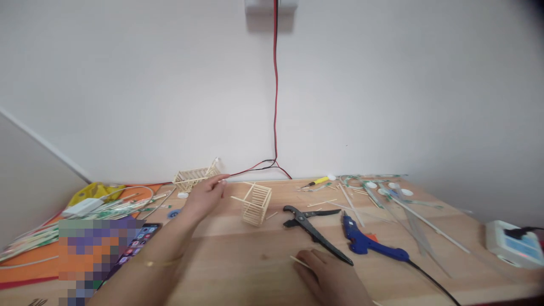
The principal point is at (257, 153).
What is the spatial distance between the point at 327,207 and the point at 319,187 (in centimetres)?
10.3

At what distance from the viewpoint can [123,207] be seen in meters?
0.406

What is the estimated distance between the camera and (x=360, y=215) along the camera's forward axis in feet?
1.292

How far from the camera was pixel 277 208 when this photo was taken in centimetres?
42.2

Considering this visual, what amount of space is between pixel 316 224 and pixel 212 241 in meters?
0.275

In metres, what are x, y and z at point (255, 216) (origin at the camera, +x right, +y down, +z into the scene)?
(-0.006, 0.206, 0.333)

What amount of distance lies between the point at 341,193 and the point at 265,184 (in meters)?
0.272

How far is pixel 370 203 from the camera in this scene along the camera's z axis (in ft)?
1.433

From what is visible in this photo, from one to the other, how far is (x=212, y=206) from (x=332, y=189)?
434 millimetres

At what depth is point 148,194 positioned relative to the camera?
46.0 cm

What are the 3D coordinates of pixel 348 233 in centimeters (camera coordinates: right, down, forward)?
(22.6, 26.5, 33.6)

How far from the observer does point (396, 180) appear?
1.750 ft

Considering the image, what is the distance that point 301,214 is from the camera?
1.250 ft

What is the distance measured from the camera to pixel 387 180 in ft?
1.727

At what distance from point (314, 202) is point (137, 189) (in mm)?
619

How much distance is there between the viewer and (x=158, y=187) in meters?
0.497

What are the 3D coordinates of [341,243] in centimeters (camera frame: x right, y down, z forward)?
(20.0, 29.0, 32.5)
